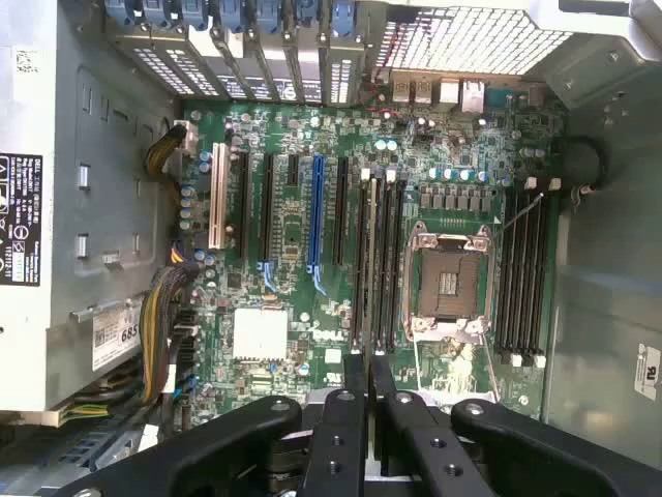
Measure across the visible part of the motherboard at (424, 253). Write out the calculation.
Real size: about 30.4 cm
Endpoints: (196, 259), (554, 251)
Size in the image = sqrt((554 - 196)^2 + (259 - 251)^2) = 358 px
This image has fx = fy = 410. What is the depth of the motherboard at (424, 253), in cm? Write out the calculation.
Distance = focal length * real size / size in the image = 410 * 30.4 / 358 = 34.8 cm
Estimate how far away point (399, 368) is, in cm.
34.9
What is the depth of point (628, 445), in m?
0.262
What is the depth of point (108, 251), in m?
0.249
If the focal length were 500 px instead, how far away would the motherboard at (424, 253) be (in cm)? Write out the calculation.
Distance = focal length * real size / size in the image = 500 * 30.4 / 358 = 42.5 cm
